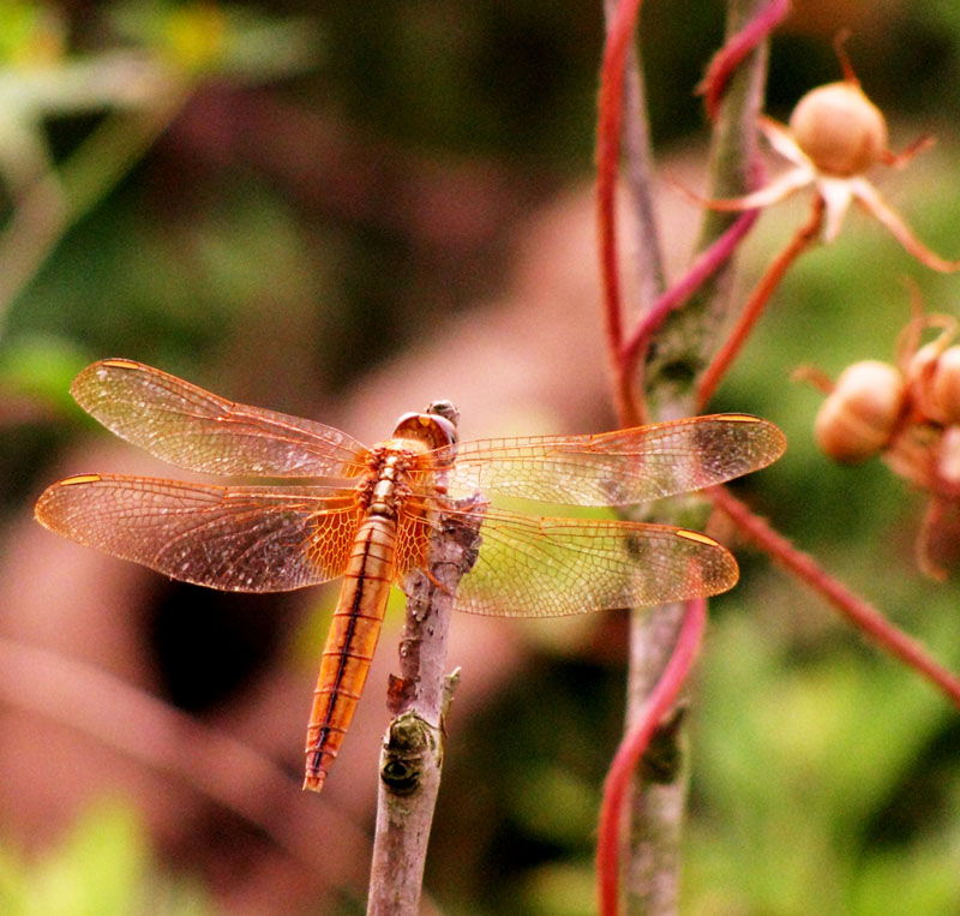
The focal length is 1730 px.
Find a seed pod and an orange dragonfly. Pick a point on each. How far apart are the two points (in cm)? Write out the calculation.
Seed pod: at (861, 412), depth ~ 14.4 cm
Orange dragonfly: at (396, 515), depth ~ 15.4 cm
Gap in the image plane ~ 4.0 cm
Depth gap = 15.4 - 14.4 = 1.0 cm
Distance = sqrt(gap in the image plane**2 + depth gap**2) = sqrt(4.0**2 + 1.0**2) = 4.1 cm
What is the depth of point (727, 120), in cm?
13.4
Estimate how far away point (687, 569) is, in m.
0.138
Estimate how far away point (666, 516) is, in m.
0.143
